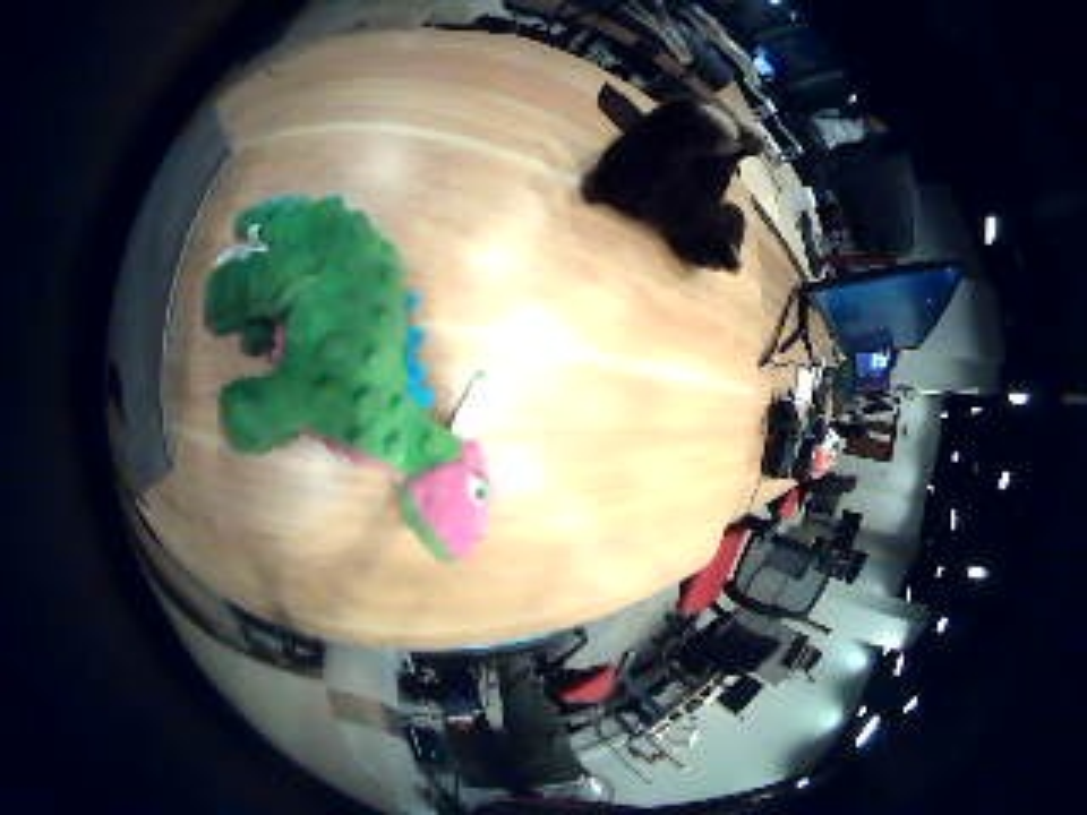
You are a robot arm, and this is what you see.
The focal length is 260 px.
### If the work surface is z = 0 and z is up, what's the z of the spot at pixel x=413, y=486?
2.1 inches

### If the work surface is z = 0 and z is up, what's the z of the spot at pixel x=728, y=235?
2.7 inches

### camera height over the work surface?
7.4 inches

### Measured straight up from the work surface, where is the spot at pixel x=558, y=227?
0.0 inches

